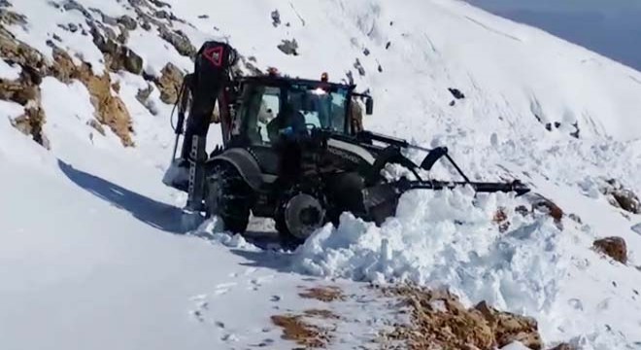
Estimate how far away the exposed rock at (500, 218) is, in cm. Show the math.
Opposite edges: (496, 211), (507, 229)
Actual span ≈ 28.6 cm
Apparent span = √((507 - 496)² + (229 - 211)²) = 21 px
Focal length ≈ 1220 px
Distance from the camera = focal length × actual span / apparent span = 1220 × 28.6 / 21 = 1661.5 cm
